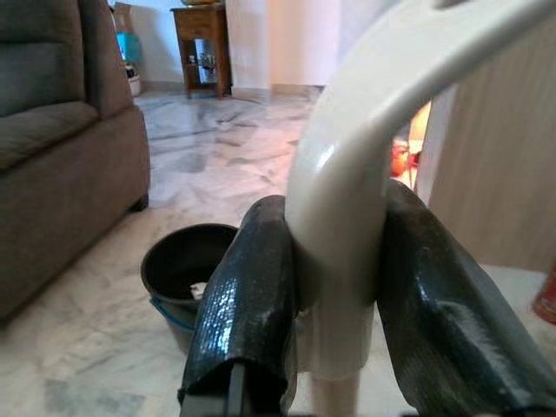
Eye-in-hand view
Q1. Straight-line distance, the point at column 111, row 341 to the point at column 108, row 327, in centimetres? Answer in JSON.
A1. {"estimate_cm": 6.2}

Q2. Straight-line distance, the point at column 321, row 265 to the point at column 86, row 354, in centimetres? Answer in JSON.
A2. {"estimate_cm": 114.7}

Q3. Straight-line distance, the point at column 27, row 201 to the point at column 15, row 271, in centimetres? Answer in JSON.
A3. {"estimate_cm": 19.4}

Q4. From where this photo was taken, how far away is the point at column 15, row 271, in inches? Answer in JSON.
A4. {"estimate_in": 38.0}

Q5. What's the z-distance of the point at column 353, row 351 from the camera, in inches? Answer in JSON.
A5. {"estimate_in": 3.8}

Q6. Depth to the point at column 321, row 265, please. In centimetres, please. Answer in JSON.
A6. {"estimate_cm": 7.3}

